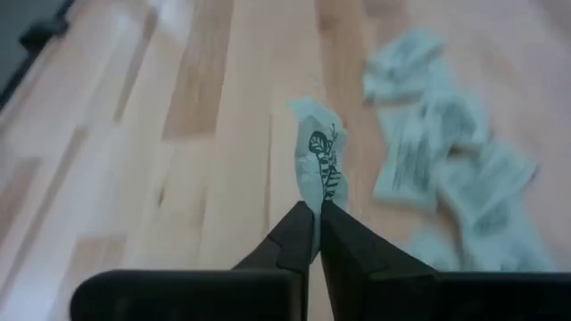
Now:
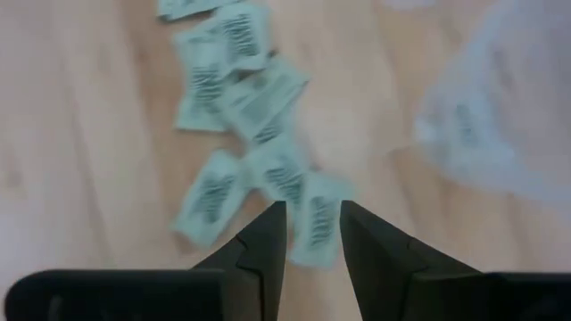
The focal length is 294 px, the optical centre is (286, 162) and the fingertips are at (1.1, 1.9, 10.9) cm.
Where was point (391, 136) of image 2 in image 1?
out of view
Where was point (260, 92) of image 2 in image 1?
[480, 174]
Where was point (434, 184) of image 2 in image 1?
out of view
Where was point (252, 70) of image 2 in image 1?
[467, 146]
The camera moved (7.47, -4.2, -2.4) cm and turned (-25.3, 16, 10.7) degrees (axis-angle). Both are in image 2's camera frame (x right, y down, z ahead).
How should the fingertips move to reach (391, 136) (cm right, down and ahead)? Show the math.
Same point in image 1: out of view, so can't triangulate
Depth by eye ≈ 20.8 cm
Right of the camera = (x - centre x) · depth / focal length = (391 - 286) · 20.8 / 294 = 7.4 cm
Down from the camera = (y - centre y) · depth / focal length = (136 - 162) · 20.8 / 294 = -1.8 cm
From the fingertips = (right, down, depth) - fingertips = (7.4, -1.8, 20.8) - (1.1, 1.9, 10.9) = (6.3, -3.7, 9.9) cm
Between the fingers? no
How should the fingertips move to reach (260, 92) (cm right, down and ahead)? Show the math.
Same point in image 1: (480, 174)
Lens distortion: small
With the camera's turn undone = (480, 174) rotated by (25.3, -16, -10.7) degrees = (378, 16)
Shift in x = 378 - 260 = 118 px
Pixels from centre = 378 - 286 = 92 px
Depth = (focal length · move right - pixels from centre · move ahead) / shift = (294 · 7.47 - 92 · (-2.4)) / 118 = (2196.18 - (-220.8)) / 118 = 2416.98 / 118 = 20.5 cm
Right of the camera = (x - centre x) · depth / focal length = (260 - 286) · 20.5 / 294 = -1.8 cm
Down from the camera = (y - centre y) · depth / focal length = (92 - 162) · 20.5 / 294 = -4.9 cm
From the fingertips = (right, down, depth) - fingertips = (-1.8, -4.9, 20.5) - (1.1, 1.9, 10.9) = (-2.9, -6.8, 9.6) cm
Between the fingers? no
